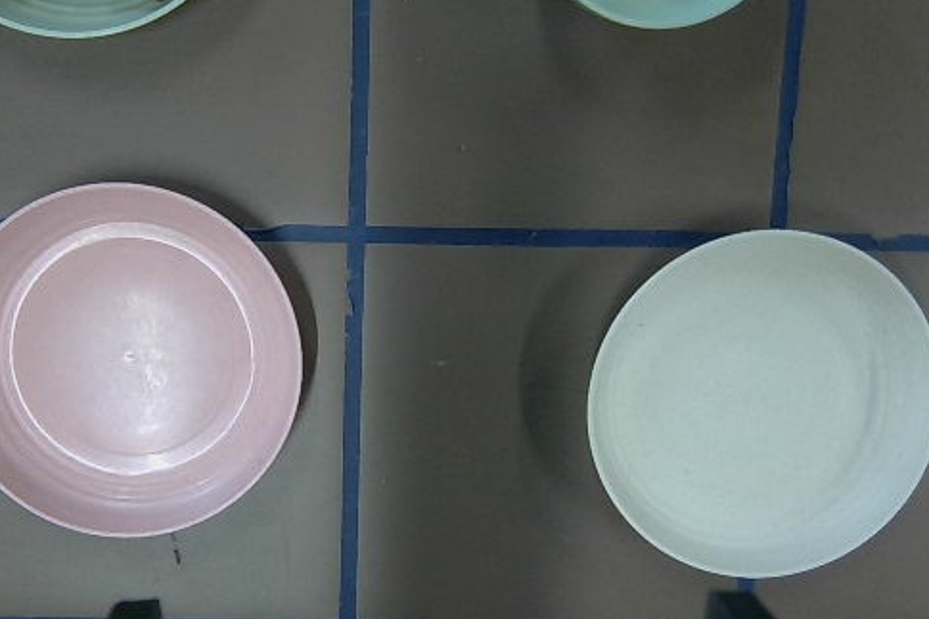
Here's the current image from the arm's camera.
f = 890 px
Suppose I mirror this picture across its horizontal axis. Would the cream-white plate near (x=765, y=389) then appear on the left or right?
right
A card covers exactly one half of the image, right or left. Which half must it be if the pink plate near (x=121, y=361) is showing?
right
